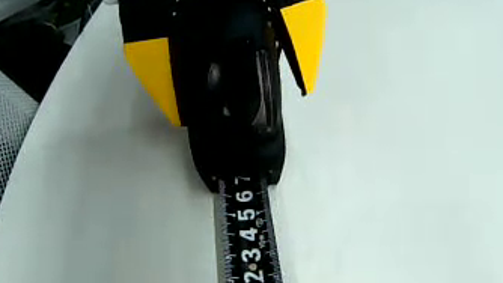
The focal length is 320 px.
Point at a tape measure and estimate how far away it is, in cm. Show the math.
Pixel: (250, 258)
Endpoints: (223, 258), (276, 249)
Size in pixels = √((276 − 223)² + (258 − 249)²) = 54 px
True size ≈ 2.3 cm
Depth = focal length × true size ÷ size in pixels = 320 × 2.3 ÷ 54 = 13.6 cm
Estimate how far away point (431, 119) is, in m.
0.181
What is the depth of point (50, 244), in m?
0.144
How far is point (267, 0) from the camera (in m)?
0.133
